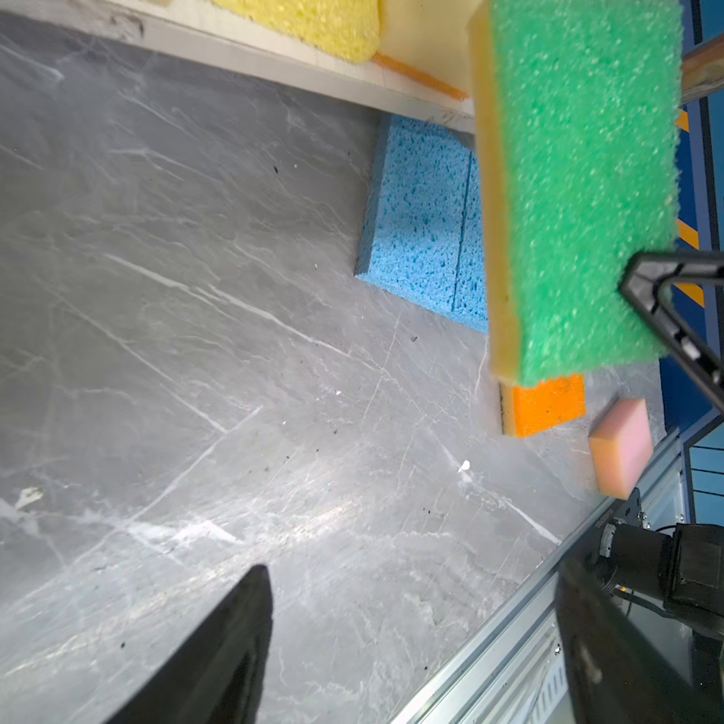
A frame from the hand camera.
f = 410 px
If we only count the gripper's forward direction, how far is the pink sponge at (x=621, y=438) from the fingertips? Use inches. 11.9 in ahead.
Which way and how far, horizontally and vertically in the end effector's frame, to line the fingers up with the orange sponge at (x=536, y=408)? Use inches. The alignment correction needed for the orange sponge at (x=536, y=408) in the end effector's frame is 4.3 in to the right and 4.3 in down.
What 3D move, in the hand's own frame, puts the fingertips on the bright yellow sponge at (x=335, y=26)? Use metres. It's 0.028 m to the left, 0.124 m up and 0.132 m forward.
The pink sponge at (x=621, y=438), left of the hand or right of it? Right!
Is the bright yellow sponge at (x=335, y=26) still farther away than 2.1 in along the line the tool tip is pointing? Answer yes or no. Yes
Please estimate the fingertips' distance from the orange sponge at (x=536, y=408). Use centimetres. Looks like 27.9 cm.
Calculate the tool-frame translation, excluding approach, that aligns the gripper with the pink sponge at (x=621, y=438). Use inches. In the gripper's frame, pointing the fingers straight at the pink sponge at (x=621, y=438) calls for a shift of 9.2 in to the right and 7.6 in down.
